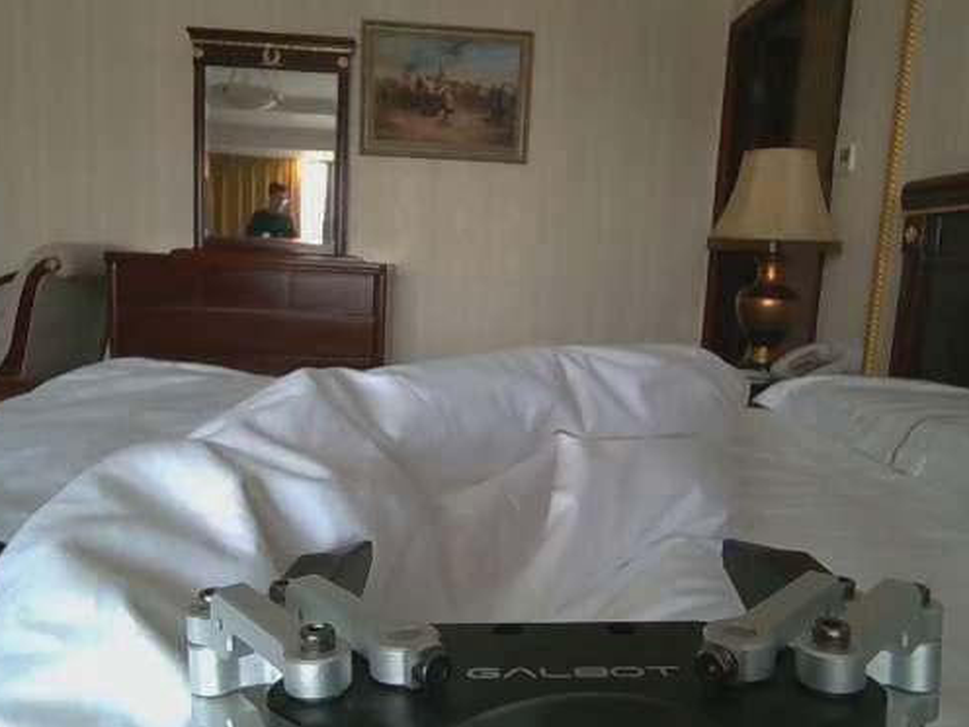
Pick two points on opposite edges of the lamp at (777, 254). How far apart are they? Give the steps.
Actual size ≈ 57.3 cm
Edges: (753, 150), (793, 323)
Size in pixels = √((793 − 753)² + (323 − 150)²) = 178 px
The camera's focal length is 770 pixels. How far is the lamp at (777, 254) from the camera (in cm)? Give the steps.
Distance = focal length × actual size / size in pixels = 770 × 57.3 / 178 = 247.9 cm
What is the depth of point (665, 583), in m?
0.565
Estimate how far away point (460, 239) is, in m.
3.682
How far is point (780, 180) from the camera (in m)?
2.396
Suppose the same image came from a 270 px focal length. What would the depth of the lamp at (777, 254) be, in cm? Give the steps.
Distance = focal length × actual size / size in pixels = 270 × 57.3 / 178 = 86.9 cm
